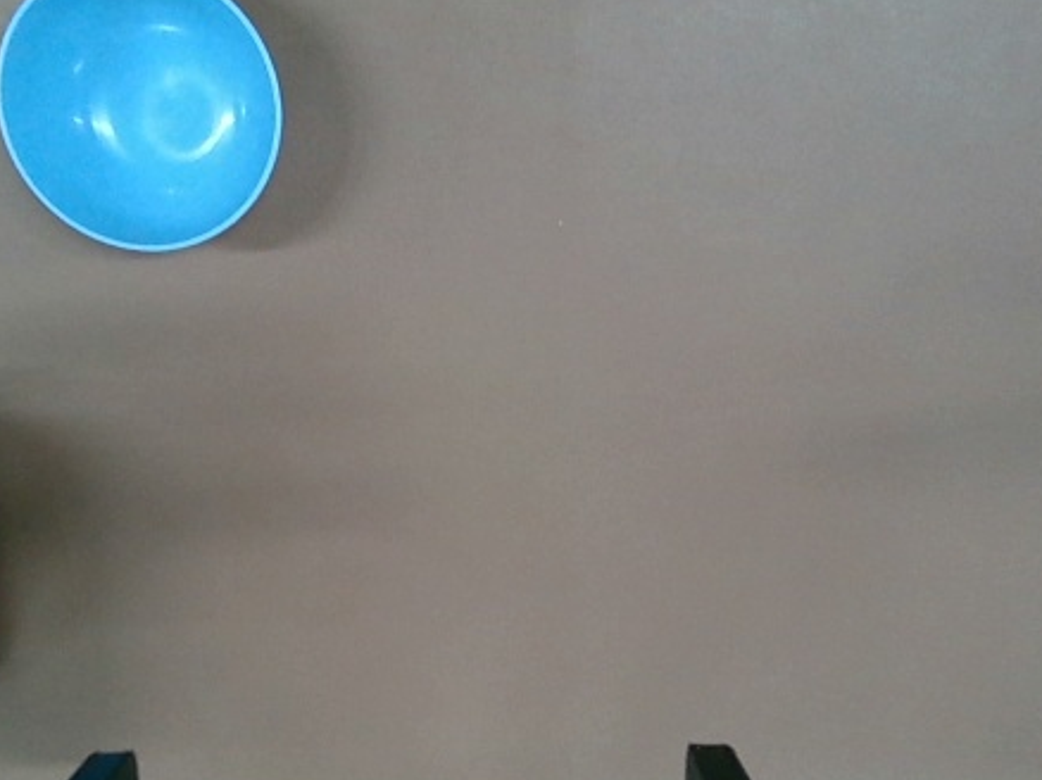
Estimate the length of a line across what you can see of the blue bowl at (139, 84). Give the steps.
Physical span: about 13.4 cm
Opposite edges: (41, 200), (234, 6)
Span in pixels = sqrt((234 - 41)^2 + (200 - 6)^2) = 274 px
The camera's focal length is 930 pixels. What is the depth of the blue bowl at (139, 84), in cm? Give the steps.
Distance = focal length * physical span / span in pixels = 930 * 13.4 / 274 = 45.5 cm
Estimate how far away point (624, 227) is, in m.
0.52
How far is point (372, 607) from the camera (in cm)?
58.3
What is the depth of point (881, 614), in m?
0.60
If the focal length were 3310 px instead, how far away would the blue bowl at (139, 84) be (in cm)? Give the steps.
Distance = focal length * physical span / span in pixels = 3310 * 13.4 / 274 = 161.9 cm
